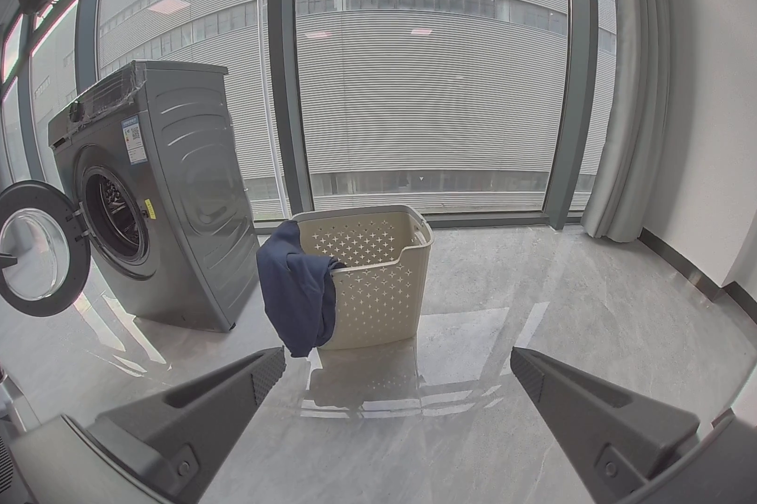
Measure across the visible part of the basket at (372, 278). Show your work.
True size ≈ 41.5 cm
Edges: (360, 207), (383, 343)
Size in the image = √((383 - 360)² + (343 - 207)²) = 138 px
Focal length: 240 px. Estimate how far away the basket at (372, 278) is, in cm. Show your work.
Depth = focal length · true size / size in the image = 240 · 41.5 / 138 = 72.2 cm
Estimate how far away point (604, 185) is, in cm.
104.8
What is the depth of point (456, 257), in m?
1.103
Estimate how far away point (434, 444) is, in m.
0.435
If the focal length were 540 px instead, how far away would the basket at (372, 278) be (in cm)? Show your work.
Depth = focal length · true size / size in the image = 540 · 41.5 / 138 = 162.4 cm
